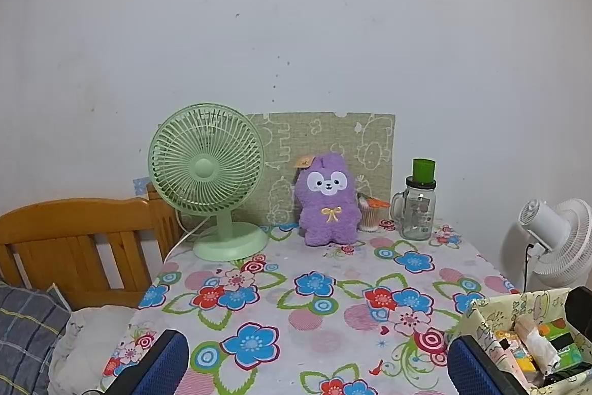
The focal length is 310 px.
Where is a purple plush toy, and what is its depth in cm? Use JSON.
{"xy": [327, 206], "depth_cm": 67.8}
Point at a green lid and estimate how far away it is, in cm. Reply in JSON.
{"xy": [424, 171], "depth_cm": 65.4}
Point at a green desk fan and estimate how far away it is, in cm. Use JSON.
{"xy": [211, 188], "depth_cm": 53.1}
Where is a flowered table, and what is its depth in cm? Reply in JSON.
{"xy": [313, 336], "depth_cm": 43.8}
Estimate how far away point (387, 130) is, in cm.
73.9
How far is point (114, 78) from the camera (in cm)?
58.7
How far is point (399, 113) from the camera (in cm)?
72.2
